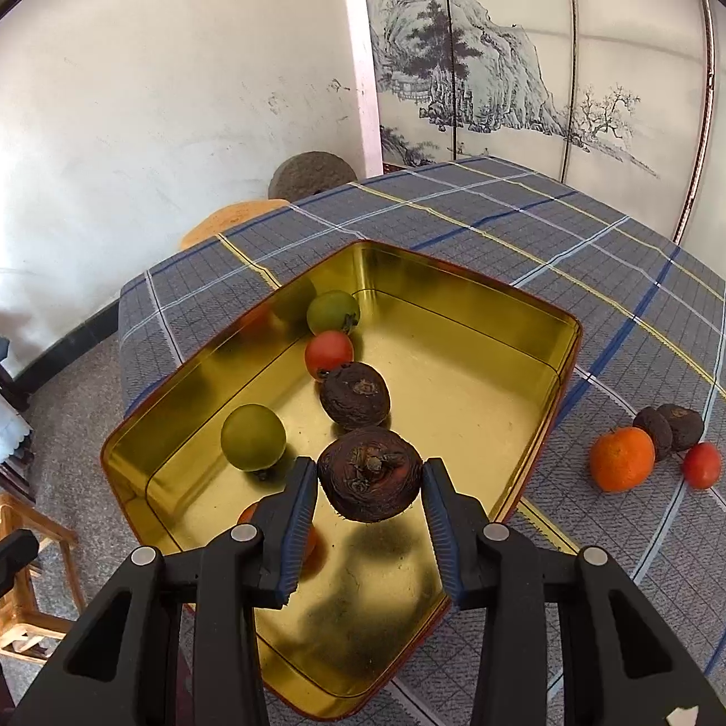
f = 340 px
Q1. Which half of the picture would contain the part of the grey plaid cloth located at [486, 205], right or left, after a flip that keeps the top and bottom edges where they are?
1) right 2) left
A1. 2)

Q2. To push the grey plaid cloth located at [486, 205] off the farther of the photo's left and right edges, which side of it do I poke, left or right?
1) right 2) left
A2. 1)

